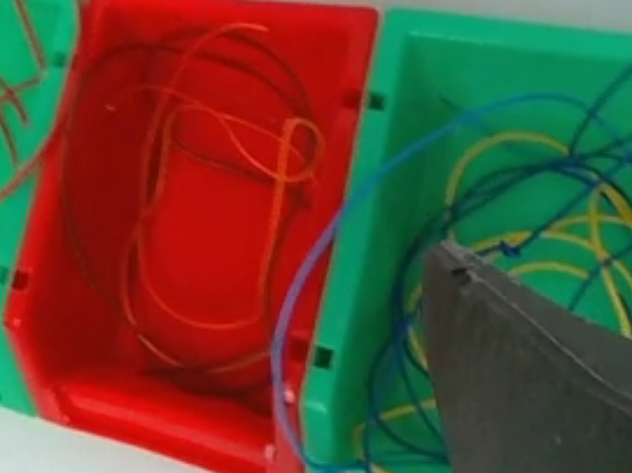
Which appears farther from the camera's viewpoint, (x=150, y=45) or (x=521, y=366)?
(x=150, y=45)

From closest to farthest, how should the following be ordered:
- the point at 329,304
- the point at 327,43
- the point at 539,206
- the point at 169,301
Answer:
the point at 329,304 → the point at 327,43 → the point at 539,206 → the point at 169,301

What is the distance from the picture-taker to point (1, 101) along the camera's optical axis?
37.6cm

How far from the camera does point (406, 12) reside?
320mm

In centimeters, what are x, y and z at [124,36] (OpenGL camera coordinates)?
(-7.9, 8.3, -36.6)

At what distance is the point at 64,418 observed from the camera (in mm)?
374

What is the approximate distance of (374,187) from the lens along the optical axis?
0.31m

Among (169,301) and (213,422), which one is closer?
(213,422)

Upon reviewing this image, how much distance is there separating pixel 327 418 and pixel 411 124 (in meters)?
0.11

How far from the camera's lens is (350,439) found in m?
0.34

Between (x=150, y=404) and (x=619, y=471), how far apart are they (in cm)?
29.4

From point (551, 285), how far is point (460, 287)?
9.76 inches

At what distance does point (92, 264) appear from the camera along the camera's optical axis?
38.0 centimetres

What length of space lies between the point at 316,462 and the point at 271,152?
0.14 m

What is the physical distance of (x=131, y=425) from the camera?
0.36 m

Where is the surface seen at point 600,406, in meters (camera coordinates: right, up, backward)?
(0.025, -0.015, -0.087)

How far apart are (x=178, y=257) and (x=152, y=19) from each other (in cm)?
11.0

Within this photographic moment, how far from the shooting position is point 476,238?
1.238ft

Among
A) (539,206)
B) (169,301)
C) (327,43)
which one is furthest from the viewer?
(169,301)

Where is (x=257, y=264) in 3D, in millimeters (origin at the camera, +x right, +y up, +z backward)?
(-26, -12, -401)

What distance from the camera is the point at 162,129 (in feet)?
1.34

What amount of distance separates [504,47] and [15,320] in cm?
20.4

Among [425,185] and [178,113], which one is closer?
[425,185]
